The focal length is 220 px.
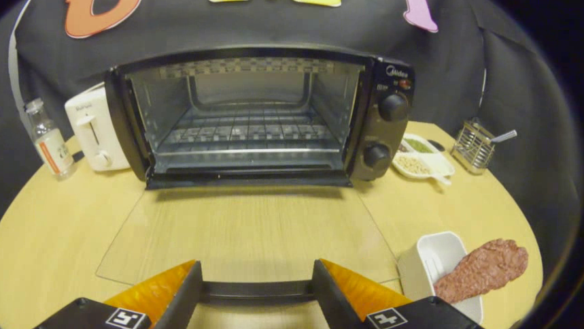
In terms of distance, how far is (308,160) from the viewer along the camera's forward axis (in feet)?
0.943

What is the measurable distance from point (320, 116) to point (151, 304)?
363mm

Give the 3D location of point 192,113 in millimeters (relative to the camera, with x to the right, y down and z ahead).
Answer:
(-183, -114, 373)

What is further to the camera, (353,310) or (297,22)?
(297,22)

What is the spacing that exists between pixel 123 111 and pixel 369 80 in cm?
26.8

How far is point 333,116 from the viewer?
30.6 cm

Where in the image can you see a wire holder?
[472, 146]

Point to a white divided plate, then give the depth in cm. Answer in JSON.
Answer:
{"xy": [423, 160], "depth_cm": 36.7}

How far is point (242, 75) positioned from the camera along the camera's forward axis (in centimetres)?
39.8

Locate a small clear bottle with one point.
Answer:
[48, 139]

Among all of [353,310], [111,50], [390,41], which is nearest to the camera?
[353,310]

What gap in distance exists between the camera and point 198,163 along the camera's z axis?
259 mm

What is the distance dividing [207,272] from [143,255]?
7.8 cm

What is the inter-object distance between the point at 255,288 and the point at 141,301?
97mm

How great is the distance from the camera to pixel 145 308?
0.062m

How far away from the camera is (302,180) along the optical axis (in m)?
0.272

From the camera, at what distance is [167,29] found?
0.384 m

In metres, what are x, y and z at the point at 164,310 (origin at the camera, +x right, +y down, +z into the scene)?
(-0.057, 0.078, 0.066)

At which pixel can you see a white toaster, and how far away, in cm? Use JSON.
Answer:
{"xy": [94, 129], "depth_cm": 22.4}

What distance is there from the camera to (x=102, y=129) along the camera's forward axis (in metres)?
0.229

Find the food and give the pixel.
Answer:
(481, 270)

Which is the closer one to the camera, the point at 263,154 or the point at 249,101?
the point at 263,154

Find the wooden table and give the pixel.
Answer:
[43, 231]
